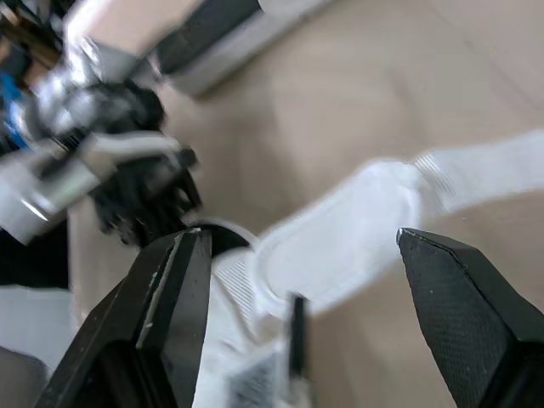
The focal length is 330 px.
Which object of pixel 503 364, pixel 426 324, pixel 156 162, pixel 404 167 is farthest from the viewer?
pixel 156 162

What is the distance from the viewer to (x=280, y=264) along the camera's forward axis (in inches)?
6.20

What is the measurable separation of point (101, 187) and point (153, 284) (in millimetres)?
158

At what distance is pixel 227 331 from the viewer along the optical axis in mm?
162

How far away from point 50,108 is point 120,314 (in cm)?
21.5

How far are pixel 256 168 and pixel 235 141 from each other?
35 mm

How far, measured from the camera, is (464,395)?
6.9cm

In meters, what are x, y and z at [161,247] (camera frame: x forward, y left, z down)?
(0.078, 0.026, 0.010)

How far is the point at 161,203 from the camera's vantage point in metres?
0.213

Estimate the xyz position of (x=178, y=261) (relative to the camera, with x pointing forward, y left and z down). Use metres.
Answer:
(0.073, 0.021, 0.012)

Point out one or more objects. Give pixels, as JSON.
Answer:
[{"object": "wide strap", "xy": [341, 238]}]

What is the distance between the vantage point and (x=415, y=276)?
95 mm

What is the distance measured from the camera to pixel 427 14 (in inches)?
7.39

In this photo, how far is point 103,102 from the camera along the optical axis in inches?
8.01

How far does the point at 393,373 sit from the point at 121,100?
208 millimetres

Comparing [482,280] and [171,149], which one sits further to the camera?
[171,149]

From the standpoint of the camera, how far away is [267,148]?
23.5cm

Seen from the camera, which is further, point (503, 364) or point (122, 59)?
point (122, 59)
